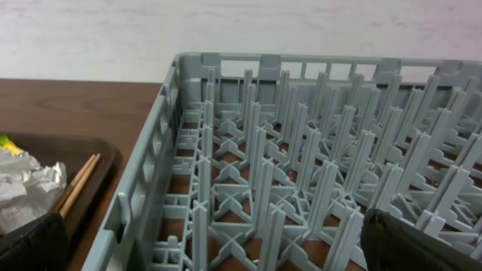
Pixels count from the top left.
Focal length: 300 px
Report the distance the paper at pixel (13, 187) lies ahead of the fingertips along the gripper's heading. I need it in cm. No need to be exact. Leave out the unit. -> 16
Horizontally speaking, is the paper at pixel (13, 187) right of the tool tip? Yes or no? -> No
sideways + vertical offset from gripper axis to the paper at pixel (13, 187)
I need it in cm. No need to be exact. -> 19 left, then 10 down
